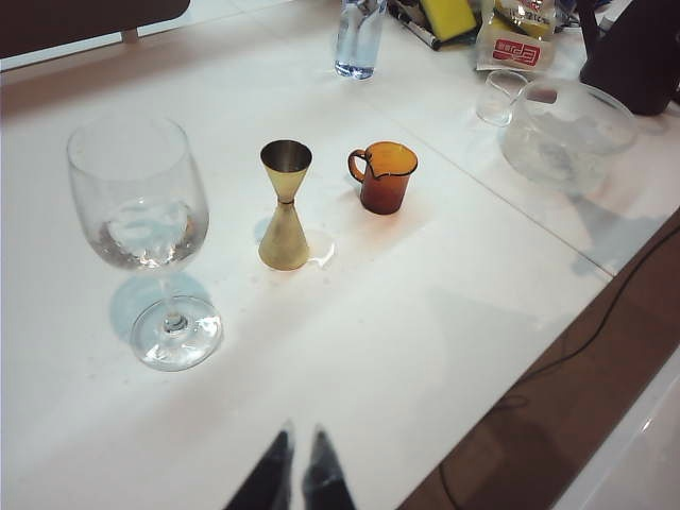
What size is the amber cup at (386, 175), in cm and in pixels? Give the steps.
True span ≈ 7.7 cm
Endpoints: (376, 144), (398, 209)
Apparent span = √((398 − 376)² + (209 − 144)²) = 69 px
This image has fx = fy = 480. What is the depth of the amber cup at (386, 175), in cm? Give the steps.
Distance = focal length × true span / apparent span = 480 × 7.7 / 69 = 53.6 cm
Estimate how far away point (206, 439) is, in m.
0.370
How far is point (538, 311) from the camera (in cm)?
49.0
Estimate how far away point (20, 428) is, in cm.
35.7
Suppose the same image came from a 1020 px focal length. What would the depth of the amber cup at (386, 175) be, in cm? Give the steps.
Distance = focal length × true span / apparent span = 1020 × 7.7 / 69 = 113.8 cm
